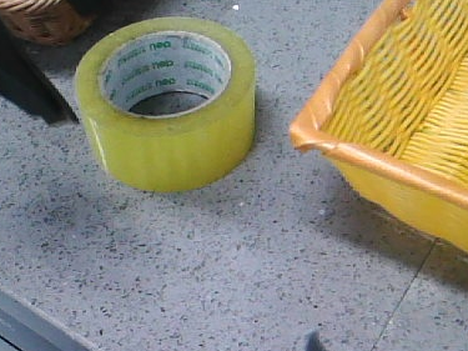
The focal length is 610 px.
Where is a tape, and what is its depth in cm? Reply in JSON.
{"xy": [179, 150], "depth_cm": 35.6}
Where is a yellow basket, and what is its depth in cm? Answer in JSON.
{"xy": [398, 113], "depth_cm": 35.7}
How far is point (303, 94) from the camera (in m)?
0.425
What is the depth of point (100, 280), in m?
0.349
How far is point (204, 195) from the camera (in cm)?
38.0
